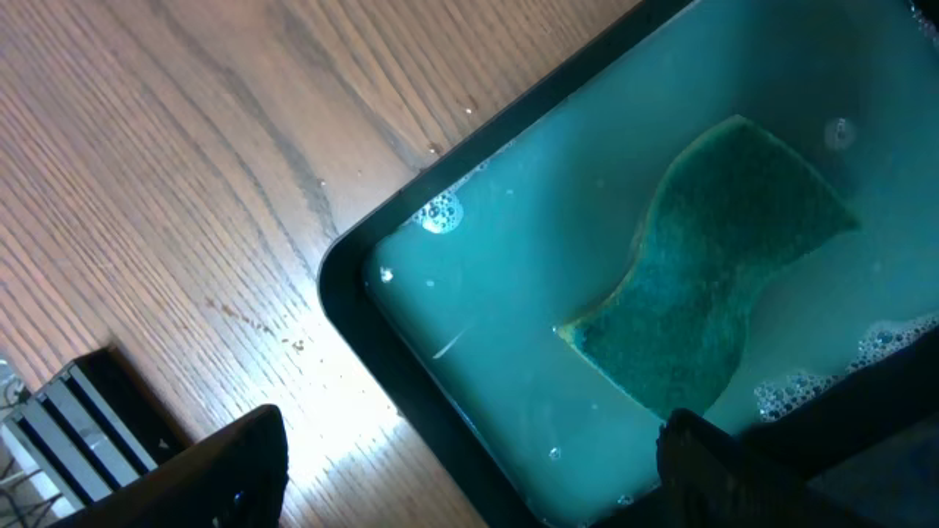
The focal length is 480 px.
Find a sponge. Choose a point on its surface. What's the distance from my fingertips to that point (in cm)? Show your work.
Where the fingertips would meet: pixel (468, 433), depth ≈ 9.5 cm
Sponge: pixel (721, 272), depth ≈ 19.1 cm
Forward = object depth − fingertip depth = 19.1 − 9.5 = 9.6 cm
Right of the fingertips ≈ 10.1 cm
Down from the fingertips ≈ -3.1 cm
Straight-line distance = √(forward² + right² + down²) = √(9.6² + 10.1² + (-3.1)²) = 14.3 cm
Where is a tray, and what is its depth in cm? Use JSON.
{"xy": [352, 279], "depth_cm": 21.8}
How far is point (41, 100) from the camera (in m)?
0.243
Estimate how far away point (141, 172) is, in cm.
24.2
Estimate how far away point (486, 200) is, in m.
0.217
